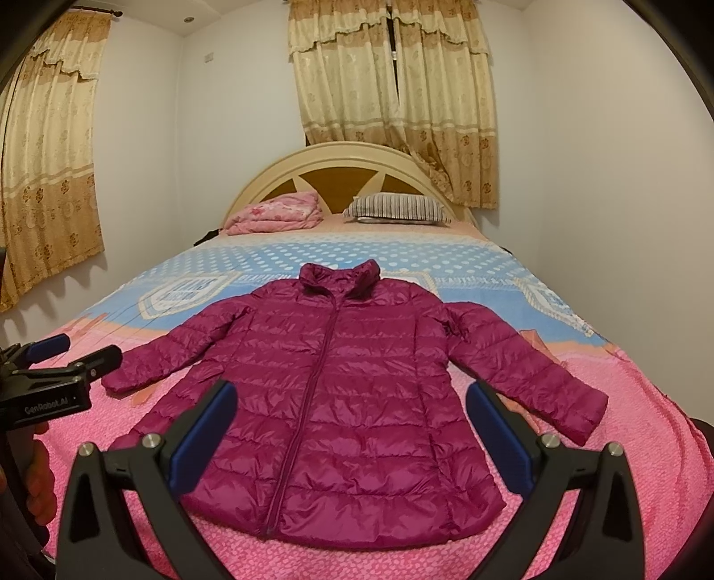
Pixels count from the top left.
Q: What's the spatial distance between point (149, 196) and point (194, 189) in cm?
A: 44 centimetres
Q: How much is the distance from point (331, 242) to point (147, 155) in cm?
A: 175 centimetres
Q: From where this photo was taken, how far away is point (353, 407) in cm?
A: 32 centimetres
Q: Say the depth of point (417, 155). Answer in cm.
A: 165 centimetres
